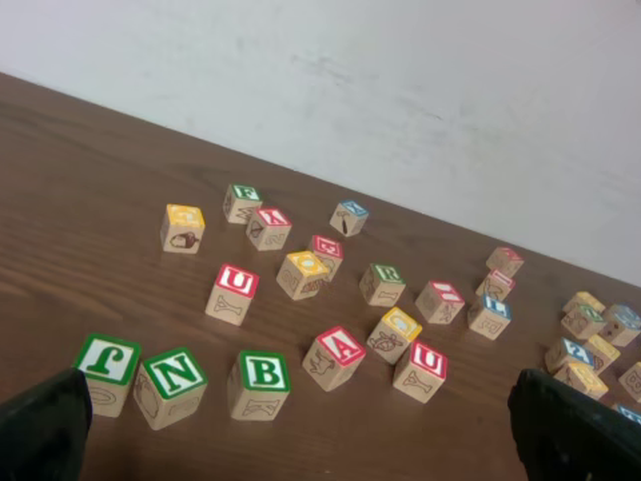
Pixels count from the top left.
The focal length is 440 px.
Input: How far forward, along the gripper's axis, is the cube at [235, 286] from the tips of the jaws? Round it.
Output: about 20 cm
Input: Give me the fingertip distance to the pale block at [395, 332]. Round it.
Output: about 27 cm
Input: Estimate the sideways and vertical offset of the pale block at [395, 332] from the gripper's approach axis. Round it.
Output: right: 8 cm, down: 15 cm
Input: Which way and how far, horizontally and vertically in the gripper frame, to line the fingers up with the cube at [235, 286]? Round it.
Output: left: 5 cm, down: 10 cm
